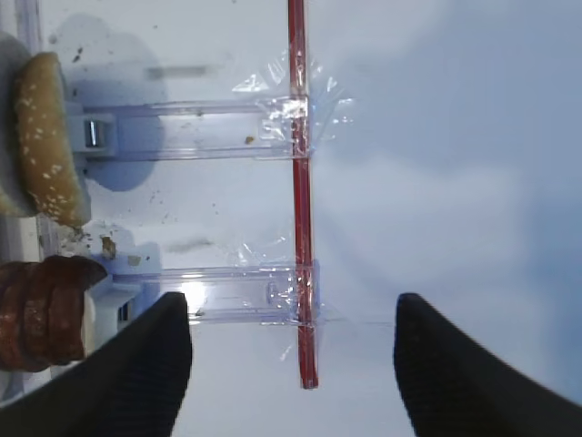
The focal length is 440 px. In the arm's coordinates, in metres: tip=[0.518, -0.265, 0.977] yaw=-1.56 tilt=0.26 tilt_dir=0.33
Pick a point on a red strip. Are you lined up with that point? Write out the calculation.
Red strip: at (300, 181)
Going straight down, the gripper lands at: (312, 222)
Gap right in the image ≈ -0.008 m
Gap up in the image ≈ 0.026 m
Image right, in the arm's axes = (cos(yaw), sin(yaw)) = (cos(-1.56), sin(-1.56)) = (0.011, -1.000)
Image up, in the arm's axes = (-sin(yaw), cos(yaw)) = (1.000, 0.011)
Move = gap right × image right + gap up × image up = -0.008 × (0.011, -1.000) + 0.026 × (1.000, 0.011) = (0.026, 0.008) m
New position = tip + move = (0.518, -0.265) + (0.026, 0.008) = (0.544, -0.257) m
Length of the move = √(0.026² + 0.008²) = 0.027 m
Lined up (within 0.02 m)? 0.027 ≥ 0.02, so no
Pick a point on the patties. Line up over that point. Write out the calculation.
Patties: at (40, 309)
Going straight down, the gripper lands at: (312, 222)
Gap right in the image ≈ -0.139 m
Gap up in the image ≈ -0.038 m
Image right, in the arm's axes = (cos(yaw), sin(yaw)) = (cos(-1.56), sin(-1.56)) = (0.011, -1.000)
Image up, in the arm's axes = (-sin(yaw), cos(yaw)) = (1.000, 0.011)
Move = gap right × image right + gap up × image up = -0.139 × (0.011, -1.000) + (-0.038) × (1.000, 0.011) = (-0.040, 0.139) m
New position = tip + move = (0.518, -0.265) + (-0.040, 0.139) = (0.478, -0.126) m
Length of the move = √((-0.040)² + 0.139²) = 0.145 m
Lined up already (within 0.02 m)? 0.145 ≥ 0.02, so no
